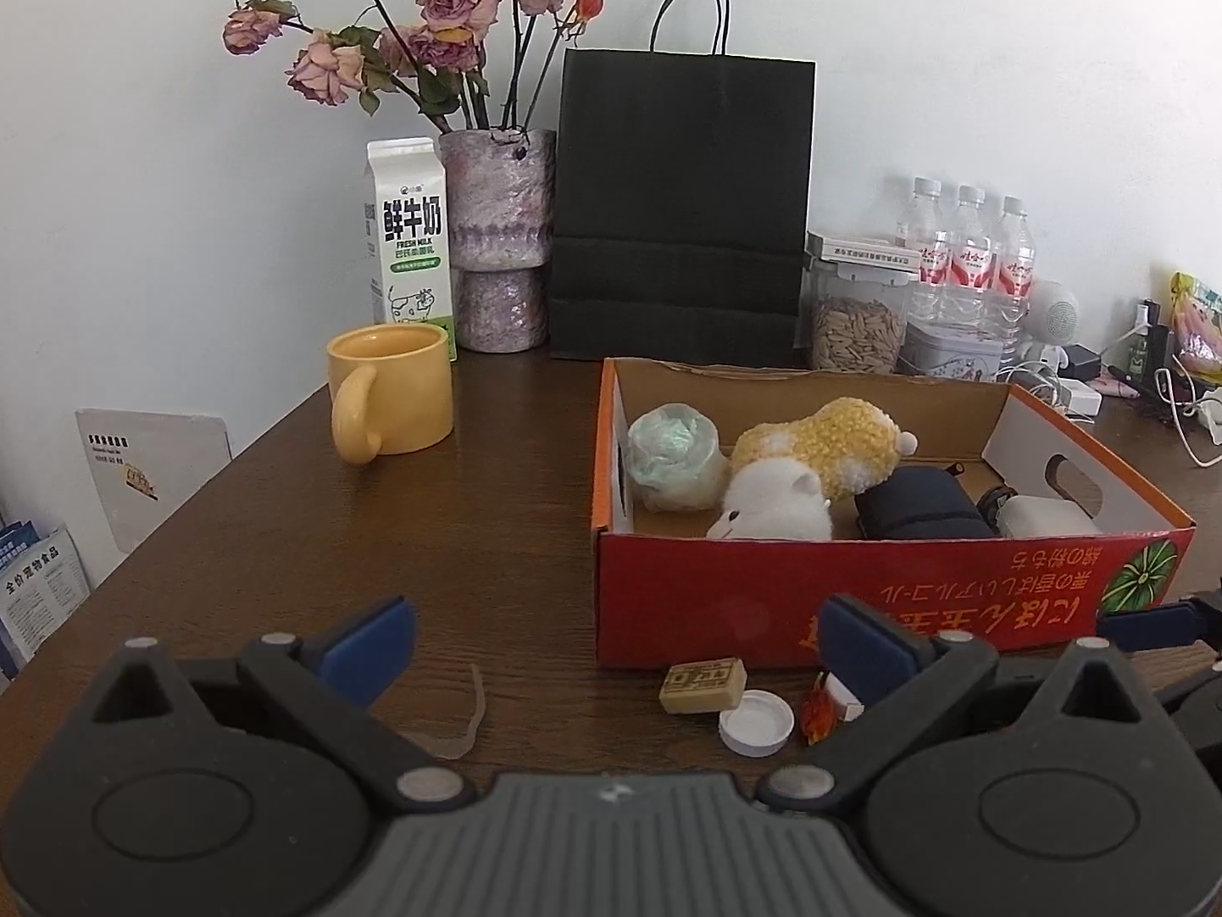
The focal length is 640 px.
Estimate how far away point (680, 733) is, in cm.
23.5
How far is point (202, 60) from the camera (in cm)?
62.7
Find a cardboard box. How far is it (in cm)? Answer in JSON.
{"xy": [674, 595], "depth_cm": 23.7}
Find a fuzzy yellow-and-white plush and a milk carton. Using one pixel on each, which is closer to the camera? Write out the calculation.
Fuzzy yellow-and-white plush: at (849, 441), depth: about 33.1 cm
Milk carton: at (407, 212), depth: about 55.5 cm
Depths: 33.1 < 55.5
Closer: fuzzy yellow-and-white plush
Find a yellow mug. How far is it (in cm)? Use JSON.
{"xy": [388, 373], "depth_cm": 41.7}
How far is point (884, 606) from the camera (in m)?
0.241
